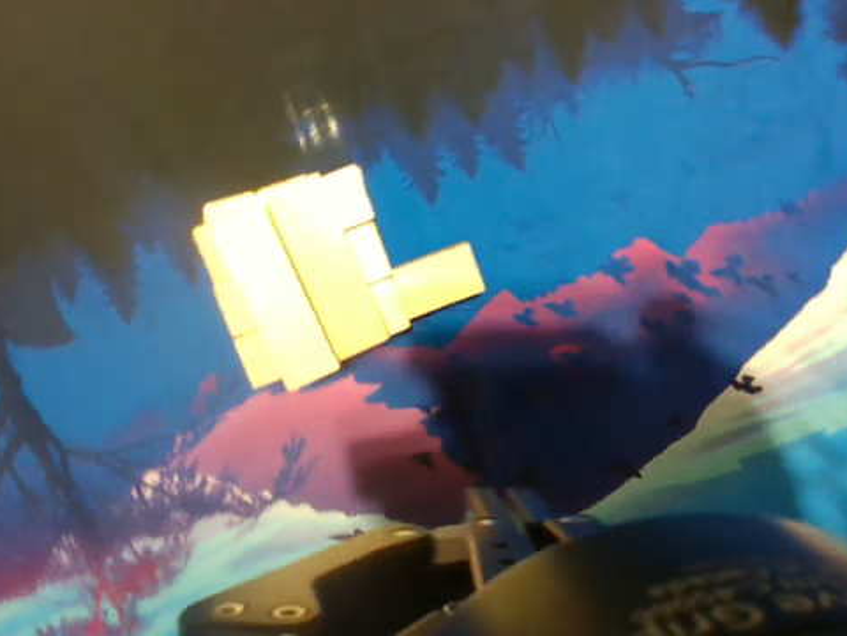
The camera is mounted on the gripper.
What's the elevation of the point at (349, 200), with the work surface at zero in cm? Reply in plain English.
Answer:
It's 7cm up.
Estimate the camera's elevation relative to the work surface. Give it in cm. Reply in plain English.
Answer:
The camera is at 42cm.
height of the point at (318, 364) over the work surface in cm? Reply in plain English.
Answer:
It's 9cm up.
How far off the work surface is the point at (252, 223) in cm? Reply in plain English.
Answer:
It's 8cm up.
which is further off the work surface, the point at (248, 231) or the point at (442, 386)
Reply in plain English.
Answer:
The point at (248, 231) is higher.
